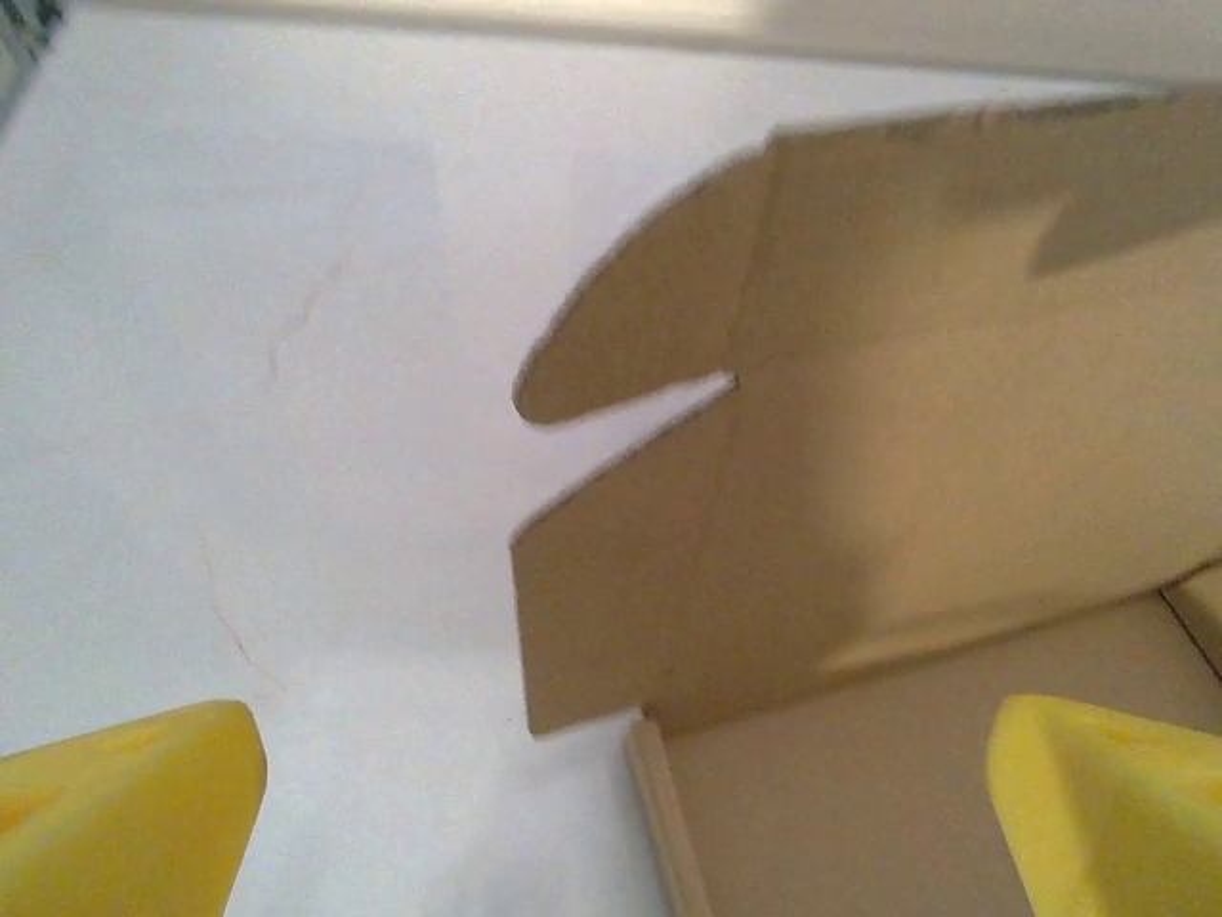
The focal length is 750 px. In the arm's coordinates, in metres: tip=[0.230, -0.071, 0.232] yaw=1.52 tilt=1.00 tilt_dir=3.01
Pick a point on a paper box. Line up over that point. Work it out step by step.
Paper box: at (940, 507)
Spot straight below the gripper: (551, 853)
Gap right in the picture ≈ 0.101 m
Gap up in the picture ≈ 0.079 m
Picture right, in the arm's axes = (cos(yaw), sin(yaw)) = (cos(1.52), sin(1.52)) = (0.051, 0.999)
Picture up, in the arm's axes = (-sin(yaw), cos(yaw)) = (-0.999, 0.051)
Move = gap right × picture right + gap up × picture up = 0.101 × (0.051, 0.999) + 0.079 × (-0.999, 0.051) = (-0.074, 0.105) m
Target = tip + move = (0.230, -0.071) + (-0.074, 0.105) = (0.156, 0.034) m
Length of the move = √((-0.074)² + 0.105²) = 0.128 m
Lined up before the move (within 0.02 m)? 0.128 ≥ 0.02, so no
